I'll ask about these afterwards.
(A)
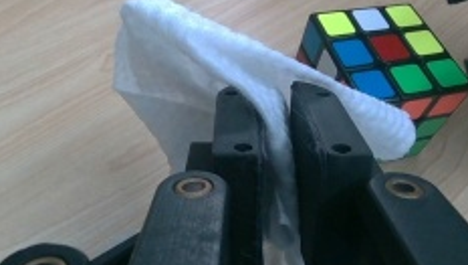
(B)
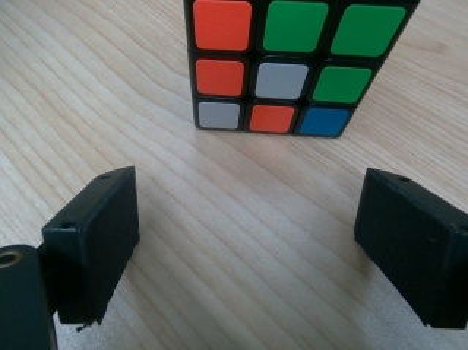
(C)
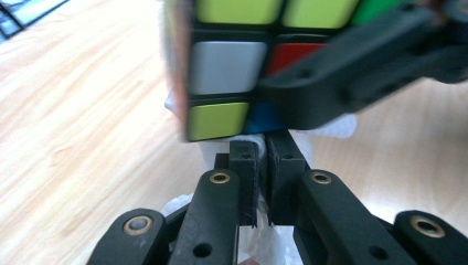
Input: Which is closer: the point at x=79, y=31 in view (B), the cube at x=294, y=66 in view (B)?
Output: the cube at x=294, y=66 in view (B)
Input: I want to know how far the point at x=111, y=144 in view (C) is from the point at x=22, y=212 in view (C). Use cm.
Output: about 7.9 centimetres
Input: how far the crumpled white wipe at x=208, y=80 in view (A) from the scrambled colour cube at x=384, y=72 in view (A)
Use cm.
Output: about 10.3 centimetres
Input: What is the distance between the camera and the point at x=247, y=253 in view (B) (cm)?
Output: about 10.1 centimetres
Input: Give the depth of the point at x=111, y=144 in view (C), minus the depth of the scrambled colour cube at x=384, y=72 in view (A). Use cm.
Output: 2.8 centimetres
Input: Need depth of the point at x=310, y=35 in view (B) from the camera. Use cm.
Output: about 8.4 centimetres
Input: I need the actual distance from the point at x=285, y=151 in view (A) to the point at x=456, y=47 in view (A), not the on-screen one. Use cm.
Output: about 24.3 centimetres
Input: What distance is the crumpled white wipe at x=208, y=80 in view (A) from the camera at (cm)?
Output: about 10.7 centimetres
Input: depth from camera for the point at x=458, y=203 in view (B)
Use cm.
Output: about 11.2 centimetres
